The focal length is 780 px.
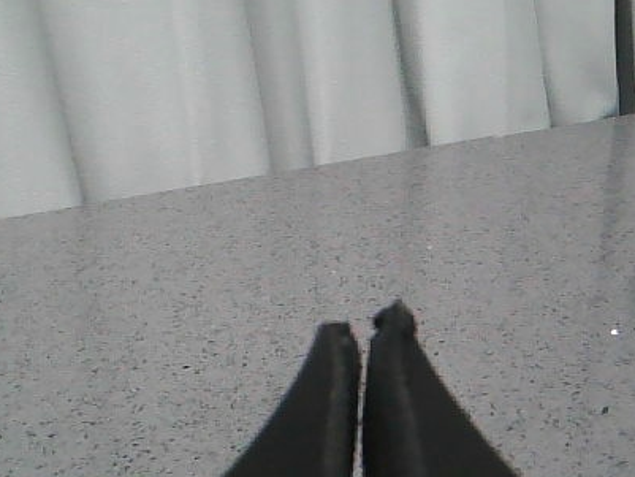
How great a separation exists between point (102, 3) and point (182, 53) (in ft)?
0.252

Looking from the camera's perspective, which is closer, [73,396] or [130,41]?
[73,396]

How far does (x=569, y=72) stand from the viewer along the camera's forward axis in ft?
2.572

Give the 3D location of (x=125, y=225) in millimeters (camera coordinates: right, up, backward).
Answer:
(-146, 11, -612)

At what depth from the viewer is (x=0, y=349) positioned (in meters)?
0.469

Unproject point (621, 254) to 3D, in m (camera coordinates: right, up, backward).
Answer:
(0.199, -0.011, -0.507)

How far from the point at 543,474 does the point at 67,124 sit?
0.475 meters

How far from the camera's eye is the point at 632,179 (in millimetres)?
618

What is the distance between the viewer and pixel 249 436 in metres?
0.380

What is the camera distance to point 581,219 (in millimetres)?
561

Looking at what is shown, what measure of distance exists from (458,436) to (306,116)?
2.064 feet

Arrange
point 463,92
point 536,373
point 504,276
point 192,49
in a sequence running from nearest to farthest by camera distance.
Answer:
point 536,373, point 504,276, point 192,49, point 463,92

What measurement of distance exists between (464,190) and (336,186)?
108 millimetres

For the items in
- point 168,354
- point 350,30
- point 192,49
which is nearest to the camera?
point 168,354

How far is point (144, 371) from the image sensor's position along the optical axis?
435mm

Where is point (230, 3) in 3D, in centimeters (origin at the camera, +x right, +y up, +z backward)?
(-7.1, 18.9, -62.2)

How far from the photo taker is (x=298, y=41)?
0.668 meters

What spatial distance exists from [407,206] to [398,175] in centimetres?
6.6

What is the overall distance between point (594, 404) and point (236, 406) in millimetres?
173

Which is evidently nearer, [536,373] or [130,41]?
[536,373]

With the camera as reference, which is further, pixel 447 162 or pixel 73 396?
pixel 447 162

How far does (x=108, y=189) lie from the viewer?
27.16 inches

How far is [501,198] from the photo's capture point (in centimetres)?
60.4
